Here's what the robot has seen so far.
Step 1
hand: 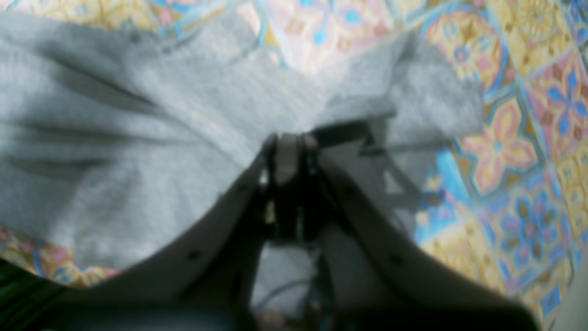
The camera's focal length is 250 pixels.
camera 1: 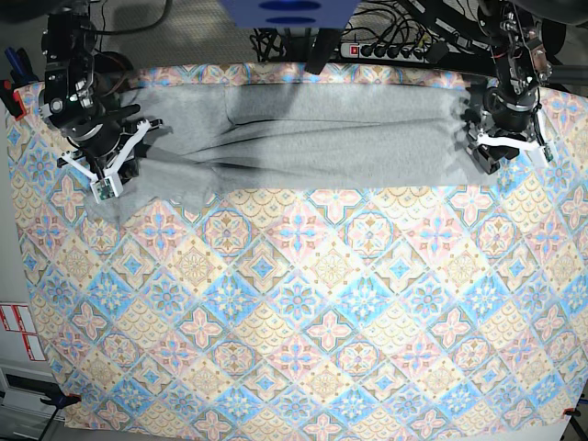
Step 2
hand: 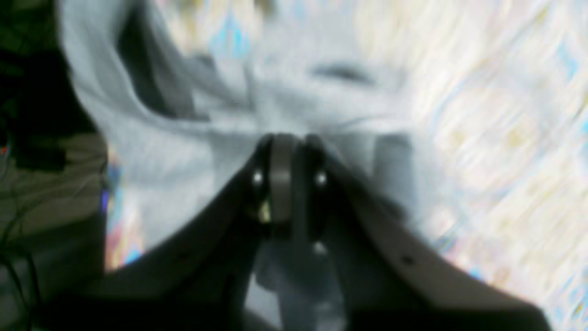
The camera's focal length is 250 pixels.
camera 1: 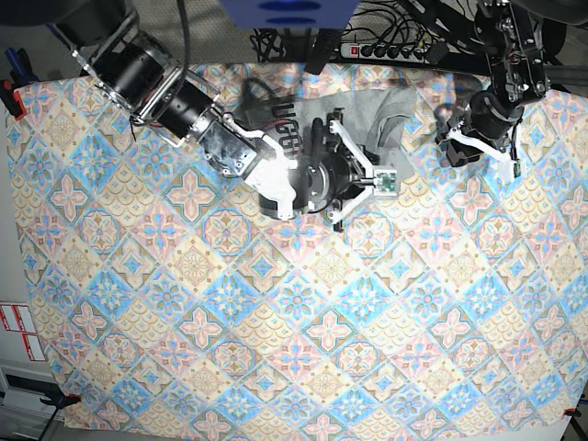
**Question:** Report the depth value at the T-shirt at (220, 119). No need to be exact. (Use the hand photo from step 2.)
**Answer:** The depth is 7in.

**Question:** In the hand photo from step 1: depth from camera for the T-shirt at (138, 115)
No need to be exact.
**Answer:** Approximately 7in.

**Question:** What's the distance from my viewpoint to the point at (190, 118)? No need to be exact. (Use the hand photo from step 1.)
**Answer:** 7in from the camera.

